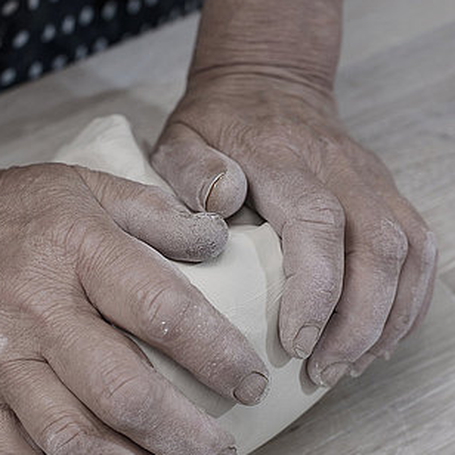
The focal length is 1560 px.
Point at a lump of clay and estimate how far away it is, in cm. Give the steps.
Pixel: (226, 290)
Edge pixels: (120, 115), (274, 435)
Span in the image = sqrt((274 - 120)^2 + (435 - 115)^2) = 355 px
Real span ≈ 16.5 cm
Distance from the camera = focal length * real span / span in the image = 1560 * 16.5 / 355 = 72.5 cm
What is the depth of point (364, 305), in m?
0.728
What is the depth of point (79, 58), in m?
0.973
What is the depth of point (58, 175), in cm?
74.5
